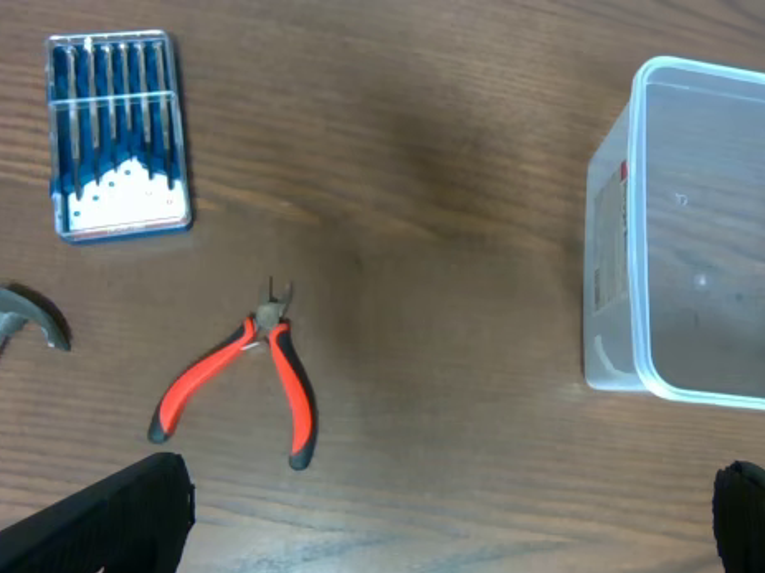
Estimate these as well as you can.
The photo places the drill-bit case at column 118, row 156 at a depth of 0.32m.
A gripper closing on the drill-bit case at column 118, row 156 needs an opening of about 0.07m.
Measured from the camera, the hammer at column 5, row 307 is 0.29m away.
